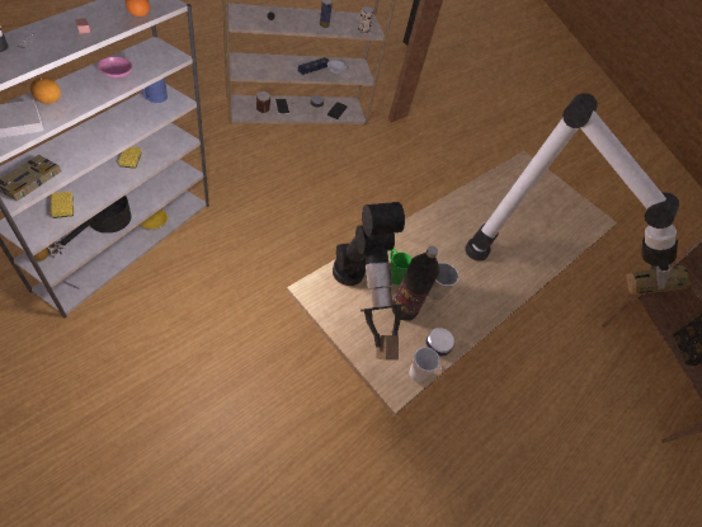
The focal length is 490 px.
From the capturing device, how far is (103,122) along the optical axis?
6.211 ft

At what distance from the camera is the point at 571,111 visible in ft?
4.053

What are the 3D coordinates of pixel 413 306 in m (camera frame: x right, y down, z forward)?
(0.189, 0.131, 1.495)

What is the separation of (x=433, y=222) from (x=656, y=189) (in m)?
0.773

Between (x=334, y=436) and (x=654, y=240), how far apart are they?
1.329 m

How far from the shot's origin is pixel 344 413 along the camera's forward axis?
2.023 m

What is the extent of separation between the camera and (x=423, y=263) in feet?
4.472

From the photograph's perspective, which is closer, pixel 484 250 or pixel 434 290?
pixel 434 290

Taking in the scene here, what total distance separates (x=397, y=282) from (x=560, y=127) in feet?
2.223

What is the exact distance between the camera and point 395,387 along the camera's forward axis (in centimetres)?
142.5

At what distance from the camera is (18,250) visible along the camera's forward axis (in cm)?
222.4

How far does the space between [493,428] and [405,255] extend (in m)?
0.958

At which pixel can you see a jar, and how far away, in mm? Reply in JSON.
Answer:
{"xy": [650, 281], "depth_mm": 1394}

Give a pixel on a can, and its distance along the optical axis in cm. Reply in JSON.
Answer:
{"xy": [441, 340], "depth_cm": 150.0}

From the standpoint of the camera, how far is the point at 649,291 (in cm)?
140.7

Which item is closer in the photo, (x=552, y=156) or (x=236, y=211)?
(x=552, y=156)

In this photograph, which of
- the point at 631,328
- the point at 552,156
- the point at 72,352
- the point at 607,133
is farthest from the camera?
the point at 631,328

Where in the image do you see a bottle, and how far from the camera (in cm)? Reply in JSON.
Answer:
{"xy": [417, 283], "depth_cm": 140.3}

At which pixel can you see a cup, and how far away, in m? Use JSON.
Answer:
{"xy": [424, 361], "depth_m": 1.448}

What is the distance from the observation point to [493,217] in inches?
63.68

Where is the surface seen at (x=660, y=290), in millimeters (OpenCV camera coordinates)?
(896, 78, 1398)
